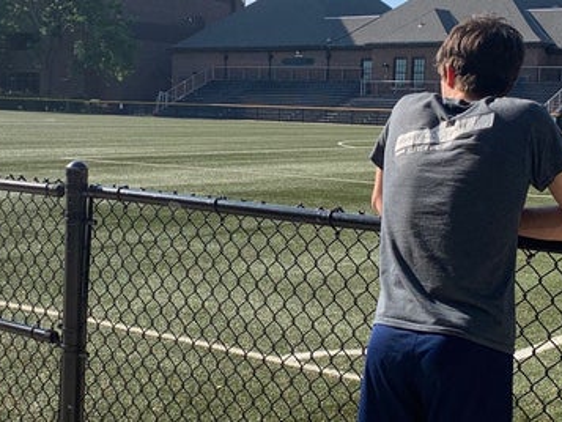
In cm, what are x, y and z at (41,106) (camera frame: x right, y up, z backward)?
(-1360, 596, -6432)

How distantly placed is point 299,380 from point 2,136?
26.2 meters

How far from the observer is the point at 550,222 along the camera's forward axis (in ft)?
10.1

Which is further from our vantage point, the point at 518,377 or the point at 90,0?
the point at 90,0

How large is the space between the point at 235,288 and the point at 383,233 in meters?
5.46

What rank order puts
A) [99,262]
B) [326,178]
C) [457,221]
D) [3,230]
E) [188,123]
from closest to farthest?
[457,221] → [99,262] → [3,230] → [326,178] → [188,123]

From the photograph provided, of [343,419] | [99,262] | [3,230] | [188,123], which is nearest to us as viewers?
[343,419]

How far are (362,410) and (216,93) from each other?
6907 cm

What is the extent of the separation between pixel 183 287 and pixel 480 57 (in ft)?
19.4

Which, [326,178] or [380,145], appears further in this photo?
[326,178]

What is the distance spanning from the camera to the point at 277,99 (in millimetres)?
67346

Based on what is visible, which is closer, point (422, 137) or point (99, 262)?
point (422, 137)

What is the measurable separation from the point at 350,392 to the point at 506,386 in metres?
2.96

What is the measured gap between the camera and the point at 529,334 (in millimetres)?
7365

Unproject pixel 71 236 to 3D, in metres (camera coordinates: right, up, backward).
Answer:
(-0.80, -0.10, -4.33)

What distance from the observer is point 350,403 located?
5750mm

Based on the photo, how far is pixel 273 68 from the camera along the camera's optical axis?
72462 millimetres

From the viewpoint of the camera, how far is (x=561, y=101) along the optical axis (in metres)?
57.8

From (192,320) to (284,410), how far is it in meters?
1.93

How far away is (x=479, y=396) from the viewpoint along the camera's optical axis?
9.64 feet

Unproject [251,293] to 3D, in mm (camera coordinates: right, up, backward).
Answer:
(-224, -618, -8553)

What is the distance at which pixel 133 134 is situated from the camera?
1361 inches

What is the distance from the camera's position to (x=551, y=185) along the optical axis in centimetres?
296
